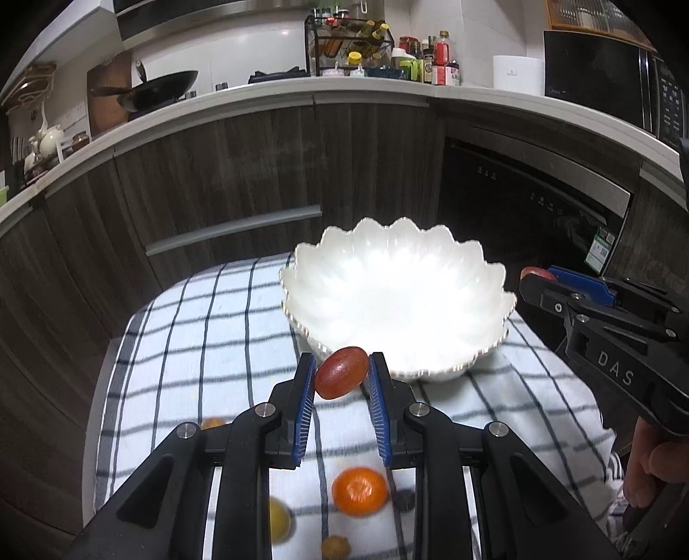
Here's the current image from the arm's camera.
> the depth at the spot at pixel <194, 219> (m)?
0.675 m
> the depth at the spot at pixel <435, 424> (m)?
0.067 m
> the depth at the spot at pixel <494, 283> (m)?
0.303 m
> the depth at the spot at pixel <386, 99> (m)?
0.604 m
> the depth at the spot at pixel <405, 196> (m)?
0.833 m
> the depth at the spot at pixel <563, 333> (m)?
0.443 m
